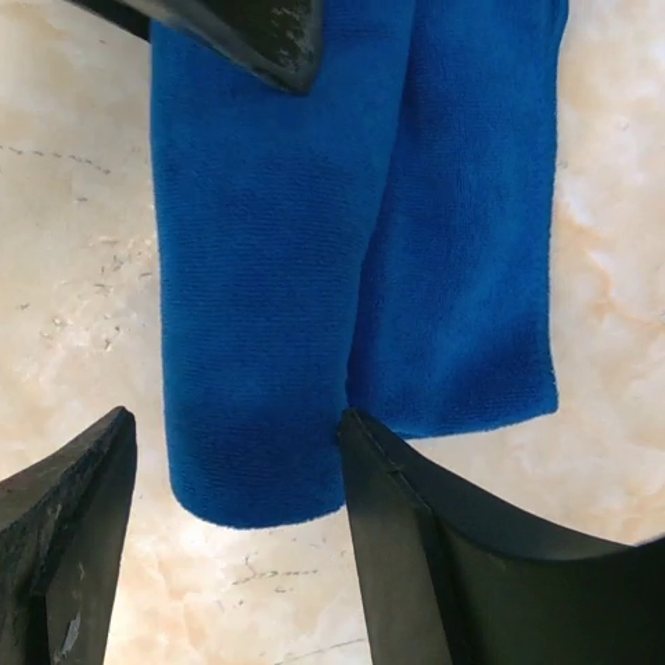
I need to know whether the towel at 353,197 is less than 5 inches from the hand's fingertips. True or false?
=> true
